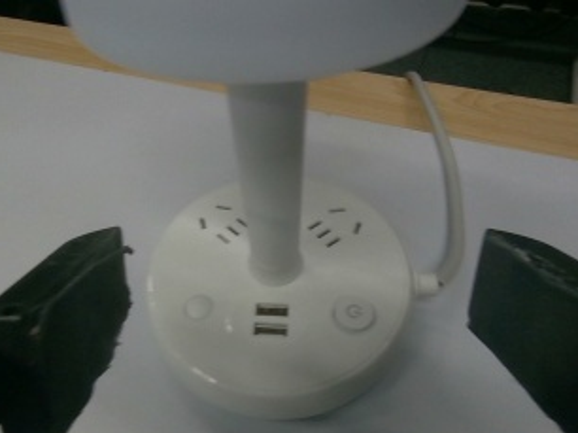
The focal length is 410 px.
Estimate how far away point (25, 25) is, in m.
0.470
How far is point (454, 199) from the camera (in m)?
0.230
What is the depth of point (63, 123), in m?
0.310
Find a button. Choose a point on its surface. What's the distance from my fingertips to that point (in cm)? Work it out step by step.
Where the fingertips would meet: at (288, 258), depth ≈ 11.2 cm
Button: at (356, 312), depth ≈ 16.2 cm
Forward = object depth - fingertip depth = 16.2 - 11.2 = 5.0 cm
Right of the fingertips ≈ 3.1 cm
Down from the fingertips ≈ 2.5 cm
Total distance = √(forward² + right² + down²) = √(5.0² + 3.1² + 2.5²) = 6.4 cm
